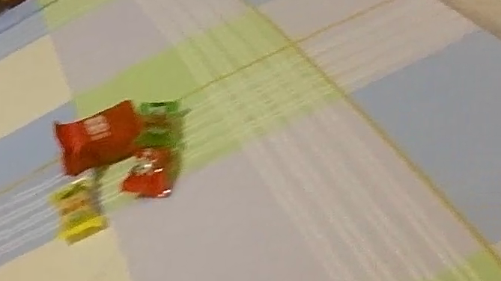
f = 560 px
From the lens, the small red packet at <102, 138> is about 38.5 centimeters away.
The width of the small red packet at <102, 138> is 3.6 centimeters.
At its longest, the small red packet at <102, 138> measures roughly 6.0 centimeters.
